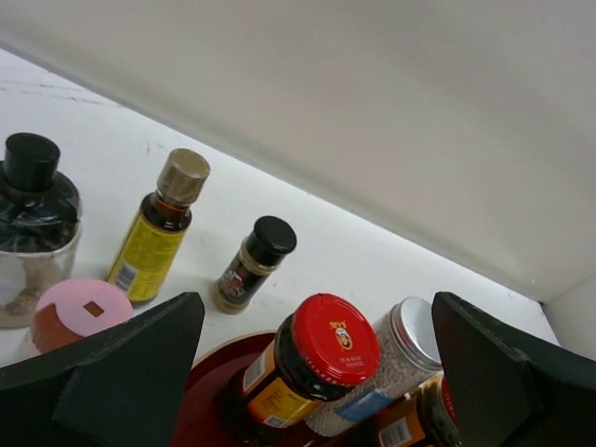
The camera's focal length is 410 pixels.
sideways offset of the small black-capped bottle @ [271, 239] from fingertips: left by 43 mm
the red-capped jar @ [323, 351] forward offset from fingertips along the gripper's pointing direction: 34 mm
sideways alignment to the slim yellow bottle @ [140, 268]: left by 140 mm
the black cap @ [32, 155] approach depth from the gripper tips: 100 mm
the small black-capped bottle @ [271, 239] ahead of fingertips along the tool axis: 148 mm
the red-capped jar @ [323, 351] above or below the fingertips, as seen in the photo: below
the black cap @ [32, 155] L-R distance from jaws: left by 155 mm
